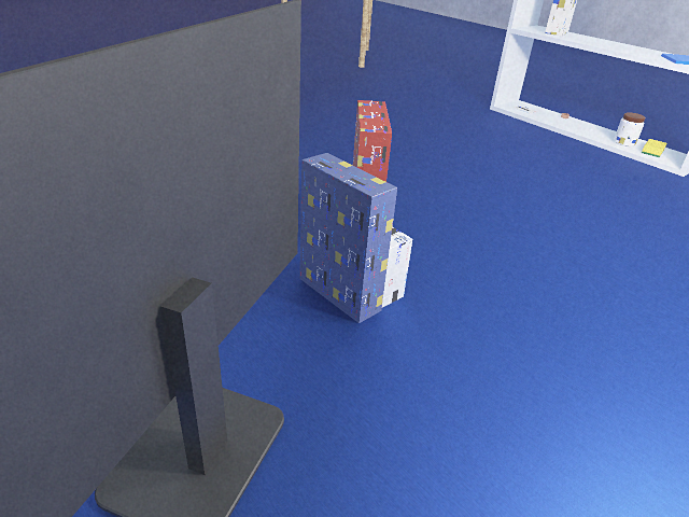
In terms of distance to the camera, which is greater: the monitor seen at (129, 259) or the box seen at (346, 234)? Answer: the box
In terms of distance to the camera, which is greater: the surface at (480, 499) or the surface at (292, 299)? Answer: the surface at (292, 299)
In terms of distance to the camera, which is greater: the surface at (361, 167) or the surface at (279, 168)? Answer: the surface at (361, 167)
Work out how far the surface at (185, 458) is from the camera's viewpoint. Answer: 68.2 cm
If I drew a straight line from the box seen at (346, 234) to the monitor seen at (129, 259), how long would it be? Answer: 46.5 cm
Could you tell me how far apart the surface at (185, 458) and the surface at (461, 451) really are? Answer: 37.7 cm
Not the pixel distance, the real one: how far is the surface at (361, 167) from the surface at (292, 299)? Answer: 28.9 cm
